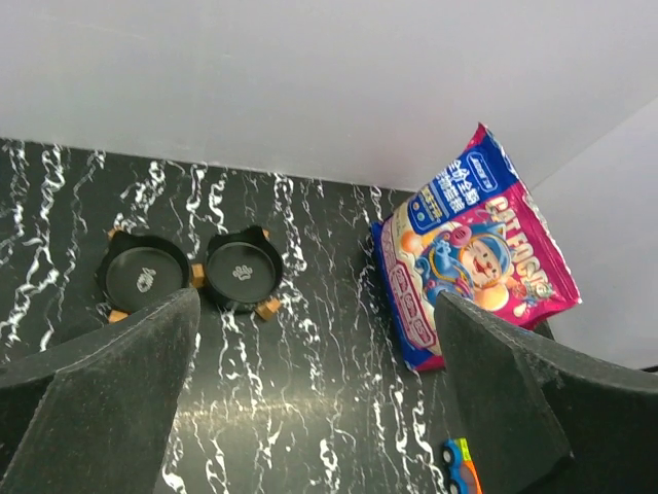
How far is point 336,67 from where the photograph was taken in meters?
0.63

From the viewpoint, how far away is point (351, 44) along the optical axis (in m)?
0.60

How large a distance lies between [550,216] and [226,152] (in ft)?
2.48

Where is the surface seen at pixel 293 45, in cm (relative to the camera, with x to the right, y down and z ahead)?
(-4.1, -30.1, 59.0)

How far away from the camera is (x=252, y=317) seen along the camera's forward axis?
65.9 centimetres

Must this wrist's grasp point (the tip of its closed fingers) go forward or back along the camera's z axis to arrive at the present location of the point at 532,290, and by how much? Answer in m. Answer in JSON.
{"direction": "forward", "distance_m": 0.394}

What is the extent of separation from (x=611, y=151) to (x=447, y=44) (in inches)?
18.47

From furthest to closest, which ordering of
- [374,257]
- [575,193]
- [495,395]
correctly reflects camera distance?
[575,193]
[374,257]
[495,395]

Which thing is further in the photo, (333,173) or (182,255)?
(333,173)

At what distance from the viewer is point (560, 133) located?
0.83 meters

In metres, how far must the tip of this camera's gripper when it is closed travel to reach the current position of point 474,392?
0.06

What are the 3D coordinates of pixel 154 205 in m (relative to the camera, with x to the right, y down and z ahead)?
(-0.287, -0.078, 0.692)

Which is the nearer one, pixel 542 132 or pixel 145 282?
pixel 145 282

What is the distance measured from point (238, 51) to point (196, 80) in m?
0.08

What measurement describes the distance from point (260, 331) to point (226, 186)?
0.29 metres

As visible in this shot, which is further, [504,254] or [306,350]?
[306,350]

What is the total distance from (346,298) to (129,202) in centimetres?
41.4

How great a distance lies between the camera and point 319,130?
74.3 cm

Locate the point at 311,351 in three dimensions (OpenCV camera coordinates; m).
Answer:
(-0.017, 0.167, 0.668)

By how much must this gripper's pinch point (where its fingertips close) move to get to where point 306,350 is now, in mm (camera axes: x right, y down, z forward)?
(-22, 147, 516)

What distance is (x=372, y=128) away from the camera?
0.76m

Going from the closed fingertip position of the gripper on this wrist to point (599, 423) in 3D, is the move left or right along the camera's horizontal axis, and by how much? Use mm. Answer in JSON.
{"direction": "right", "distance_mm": 46}

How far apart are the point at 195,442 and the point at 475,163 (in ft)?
1.89

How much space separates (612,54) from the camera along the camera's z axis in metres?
0.67

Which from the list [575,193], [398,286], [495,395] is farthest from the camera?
[575,193]

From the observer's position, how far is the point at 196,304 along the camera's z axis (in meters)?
0.15

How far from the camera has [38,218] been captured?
2.004 ft
